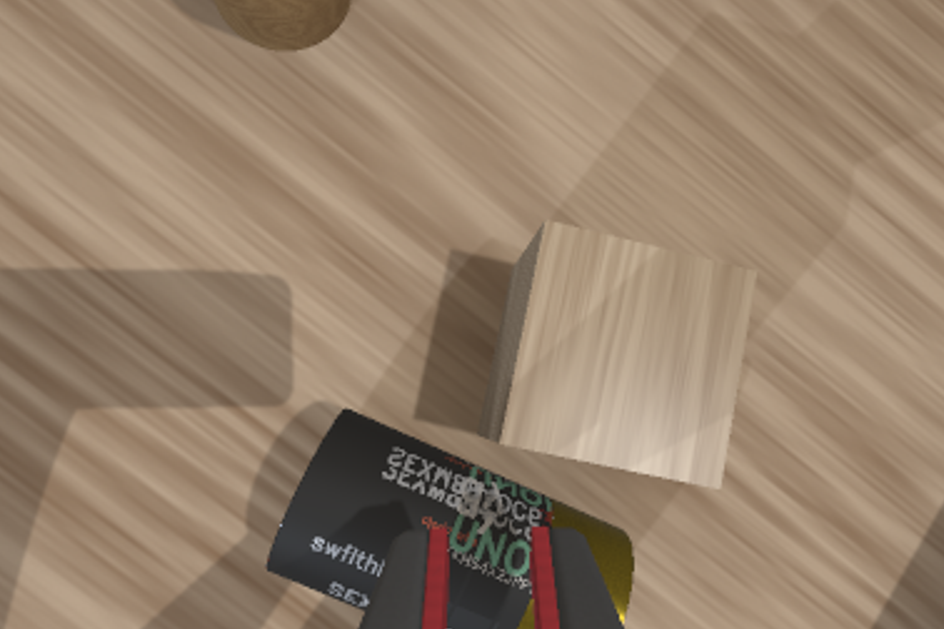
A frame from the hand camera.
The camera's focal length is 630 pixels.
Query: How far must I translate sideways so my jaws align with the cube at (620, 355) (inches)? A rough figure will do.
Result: Right 1in.
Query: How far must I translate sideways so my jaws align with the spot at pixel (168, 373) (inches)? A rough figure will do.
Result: Left 3in.
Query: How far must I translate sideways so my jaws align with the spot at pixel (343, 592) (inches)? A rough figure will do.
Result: Left 1in.
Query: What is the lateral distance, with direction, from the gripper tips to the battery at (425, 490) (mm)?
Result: Left 11mm.
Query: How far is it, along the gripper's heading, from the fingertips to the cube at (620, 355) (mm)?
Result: 27mm.
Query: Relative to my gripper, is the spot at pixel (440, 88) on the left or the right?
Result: Left.
